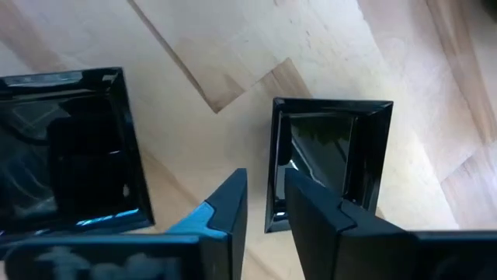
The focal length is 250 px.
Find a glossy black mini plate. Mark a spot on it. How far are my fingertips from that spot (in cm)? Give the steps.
Where the fingertips would meet: pixel (271, 181), depth ≈ 10.9 cm
Glossy black mini plate: pixel (328, 132), depth ≈ 12.6 cm
Forward = object depth - fingertip depth = 12.6 - 10.9 = 1.7 cm
Right of the fingertips ≈ 3.0 cm
Down from the fingertips ≈ -2.2 cm
Total distance = √(forward² + right² + down²) = √(1.7² + 3.0² + (-2.2)²) = 4.1 cm
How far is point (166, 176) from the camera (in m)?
0.11
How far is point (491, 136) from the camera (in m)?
0.17
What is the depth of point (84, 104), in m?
0.09
